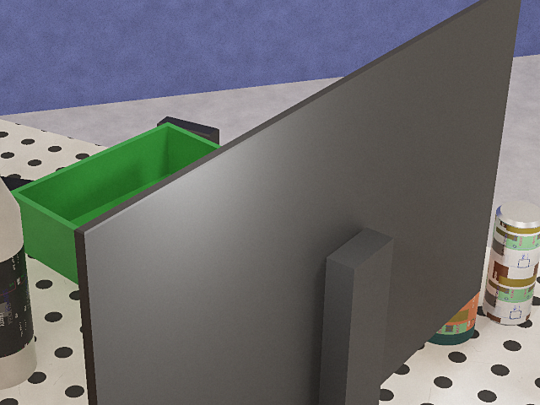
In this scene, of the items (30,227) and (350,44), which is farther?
(350,44)

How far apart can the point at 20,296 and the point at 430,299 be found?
0.397m

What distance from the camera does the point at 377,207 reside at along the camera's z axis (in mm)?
873

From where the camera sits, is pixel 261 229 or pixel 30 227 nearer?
pixel 261 229

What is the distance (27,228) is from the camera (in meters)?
1.308

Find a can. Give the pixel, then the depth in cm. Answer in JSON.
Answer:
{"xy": [512, 263], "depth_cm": 118.1}

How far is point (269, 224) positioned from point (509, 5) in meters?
0.344

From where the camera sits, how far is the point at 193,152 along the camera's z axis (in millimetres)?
1450

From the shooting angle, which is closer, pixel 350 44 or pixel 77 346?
pixel 77 346

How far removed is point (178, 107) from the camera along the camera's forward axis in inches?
149.60

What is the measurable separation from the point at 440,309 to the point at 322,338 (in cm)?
22.5

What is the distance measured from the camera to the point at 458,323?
46.45 inches

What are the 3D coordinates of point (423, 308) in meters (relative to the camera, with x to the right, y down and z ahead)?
(0.141, 0.097, 1.019)

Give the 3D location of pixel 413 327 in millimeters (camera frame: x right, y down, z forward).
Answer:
(132, 115, 1016)

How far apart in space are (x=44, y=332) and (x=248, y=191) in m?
0.558

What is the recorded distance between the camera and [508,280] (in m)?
1.192

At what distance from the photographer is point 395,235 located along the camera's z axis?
0.918 m

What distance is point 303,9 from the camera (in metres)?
3.867
